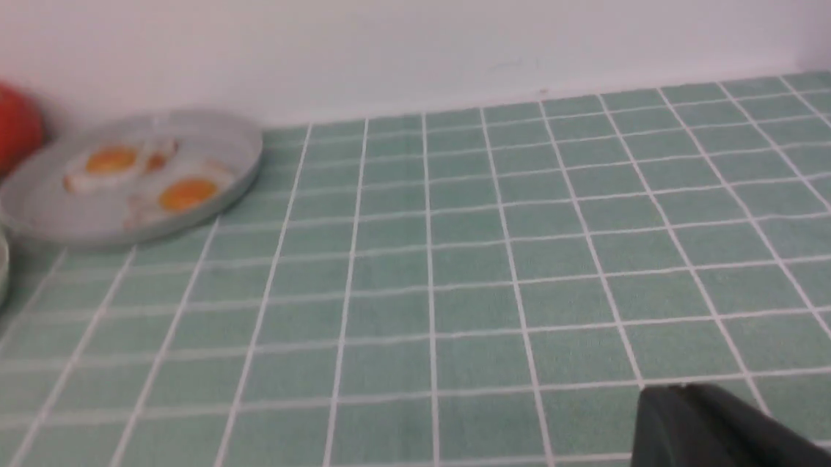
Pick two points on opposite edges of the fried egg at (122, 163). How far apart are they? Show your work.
Physical size ≈ 8.2 cm
Edges: (66, 174), (173, 155)
Size in pixels = √((173 − 66)² + (174 − 155)²) = 109 px
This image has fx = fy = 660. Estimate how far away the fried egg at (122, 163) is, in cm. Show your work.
Depth = focal length × physical size ÷ size in pixels = 660 × 8.2 ÷ 109 = 49.7 cm
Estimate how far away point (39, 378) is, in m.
0.353
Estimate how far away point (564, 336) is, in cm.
34.2
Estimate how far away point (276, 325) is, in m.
0.370
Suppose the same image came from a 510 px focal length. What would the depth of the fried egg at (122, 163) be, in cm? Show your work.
Depth = focal length × physical size ÷ size in pixels = 510 × 8.2 ÷ 109 = 38.4 cm
